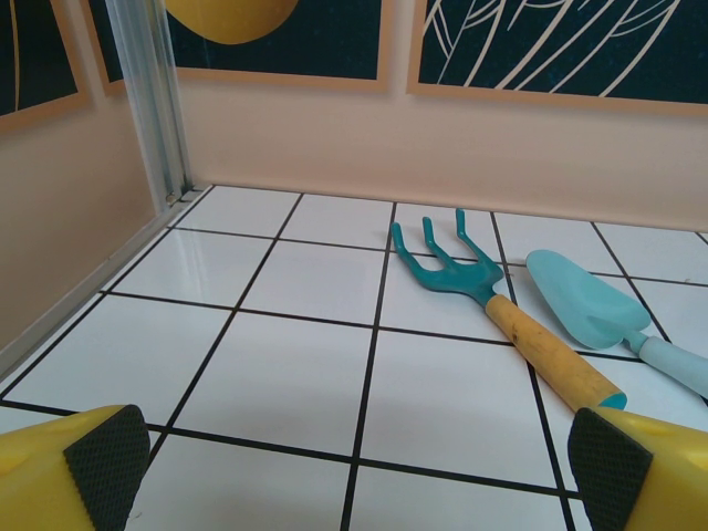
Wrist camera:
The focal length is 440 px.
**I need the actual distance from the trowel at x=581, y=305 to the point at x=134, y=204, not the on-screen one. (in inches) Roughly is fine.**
Around 17 inches.

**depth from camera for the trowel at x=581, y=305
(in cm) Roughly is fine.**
Around 30 centimeters.

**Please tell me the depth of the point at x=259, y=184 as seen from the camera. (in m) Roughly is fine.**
Around 0.52 meters.

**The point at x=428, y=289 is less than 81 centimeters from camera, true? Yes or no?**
Yes.

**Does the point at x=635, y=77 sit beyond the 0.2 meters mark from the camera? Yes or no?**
Yes.

